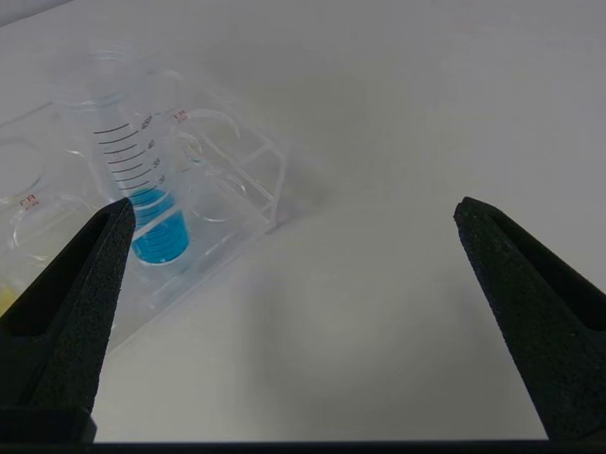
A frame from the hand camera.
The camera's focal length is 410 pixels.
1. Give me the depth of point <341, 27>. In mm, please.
371
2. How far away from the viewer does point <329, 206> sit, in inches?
11
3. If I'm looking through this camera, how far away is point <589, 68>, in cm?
40
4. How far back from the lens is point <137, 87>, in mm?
288
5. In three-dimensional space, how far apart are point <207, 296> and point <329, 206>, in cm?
10
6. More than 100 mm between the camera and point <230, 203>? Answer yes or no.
yes
